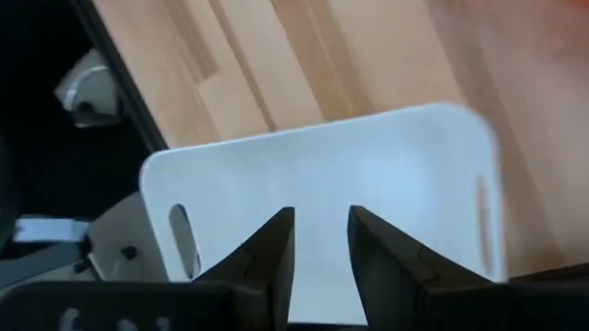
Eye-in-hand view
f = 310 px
Report the depth value at the spot at <245, 85>.
[A] 430 mm
[B] 244 mm
Answer:
B
quick check: the spot at <255, 310> or the spot at <535, 98> closer to cam?
[A] the spot at <535, 98>
[B] the spot at <255, 310>
Answer:
B
I need to know if the spot at <523, 205> is closer than 90 mm to the camera.
[A] No
[B] Yes
Answer:
A
Measure the spot at <535, 98> to the spot at <255, 310>, straight line.
[A] 218 mm
[B] 130 mm
[C] 364 mm
[D] 78 mm
Answer:
A
